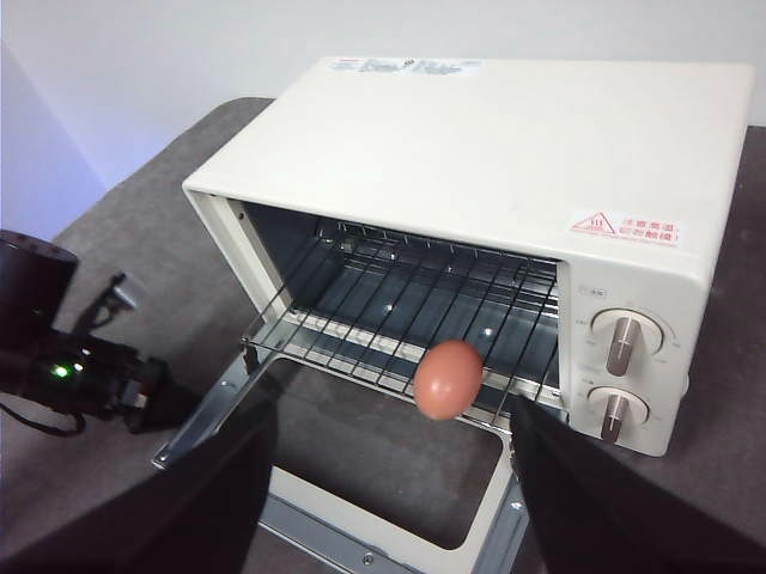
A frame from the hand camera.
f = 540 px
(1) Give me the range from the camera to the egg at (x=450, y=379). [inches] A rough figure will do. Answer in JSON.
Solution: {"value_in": 15}
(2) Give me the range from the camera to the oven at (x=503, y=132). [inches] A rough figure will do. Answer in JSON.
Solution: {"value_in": 15}
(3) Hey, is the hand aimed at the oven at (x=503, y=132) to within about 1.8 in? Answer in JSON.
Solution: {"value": false}
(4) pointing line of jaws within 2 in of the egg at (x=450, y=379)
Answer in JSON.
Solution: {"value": false}
